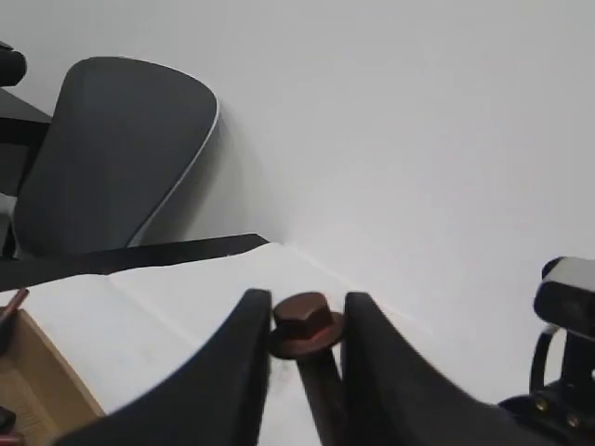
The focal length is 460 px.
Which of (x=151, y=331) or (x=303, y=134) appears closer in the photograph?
(x=151, y=331)

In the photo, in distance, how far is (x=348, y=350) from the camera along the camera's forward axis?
0.105 m

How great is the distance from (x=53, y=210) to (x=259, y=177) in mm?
488

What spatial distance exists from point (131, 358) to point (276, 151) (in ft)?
1.685

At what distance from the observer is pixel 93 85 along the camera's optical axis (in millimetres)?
1042

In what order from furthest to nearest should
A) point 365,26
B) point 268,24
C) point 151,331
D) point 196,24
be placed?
point 196,24
point 268,24
point 365,26
point 151,331

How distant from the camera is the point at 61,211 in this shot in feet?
3.328

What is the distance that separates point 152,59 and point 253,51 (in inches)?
11.50

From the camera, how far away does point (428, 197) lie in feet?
2.376

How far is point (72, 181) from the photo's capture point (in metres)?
1.012

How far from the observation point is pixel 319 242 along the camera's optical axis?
33.04 inches

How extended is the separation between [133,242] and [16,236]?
400mm

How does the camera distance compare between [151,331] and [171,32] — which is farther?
[171,32]

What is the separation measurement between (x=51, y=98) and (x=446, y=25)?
1081 mm

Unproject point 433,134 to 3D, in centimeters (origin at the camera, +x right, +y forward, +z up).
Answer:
(21.0, 71.4, 10.7)

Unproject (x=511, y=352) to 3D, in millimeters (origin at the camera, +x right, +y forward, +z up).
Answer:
(308, 669, -216)

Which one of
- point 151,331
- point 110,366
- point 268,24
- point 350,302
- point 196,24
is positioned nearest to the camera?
point 350,302

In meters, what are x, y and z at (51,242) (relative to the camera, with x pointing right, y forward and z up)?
(-0.544, 1.022, -0.088)

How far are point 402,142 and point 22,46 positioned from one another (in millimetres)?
1195

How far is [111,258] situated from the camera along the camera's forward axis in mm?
624

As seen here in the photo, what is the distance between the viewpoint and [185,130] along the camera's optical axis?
900 mm

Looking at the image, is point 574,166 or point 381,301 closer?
point 574,166

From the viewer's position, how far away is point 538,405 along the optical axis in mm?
180
